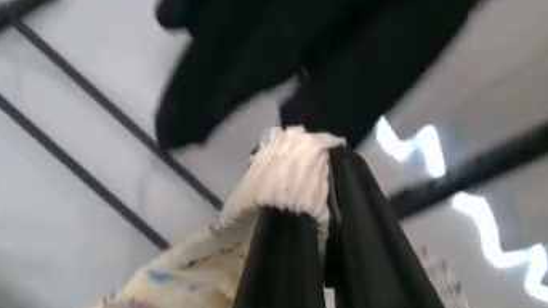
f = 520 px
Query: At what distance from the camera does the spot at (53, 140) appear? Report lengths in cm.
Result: Somewhere near 97.9 cm.
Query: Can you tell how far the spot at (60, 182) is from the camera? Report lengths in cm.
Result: I'd estimate 95.8 cm.
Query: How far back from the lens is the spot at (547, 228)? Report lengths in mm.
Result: About 1179 mm.
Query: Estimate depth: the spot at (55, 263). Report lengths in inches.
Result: Around 35.6 in.
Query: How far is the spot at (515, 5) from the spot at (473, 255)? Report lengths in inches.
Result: Looks like 25.2 in.
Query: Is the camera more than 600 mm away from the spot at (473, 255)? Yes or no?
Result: Yes
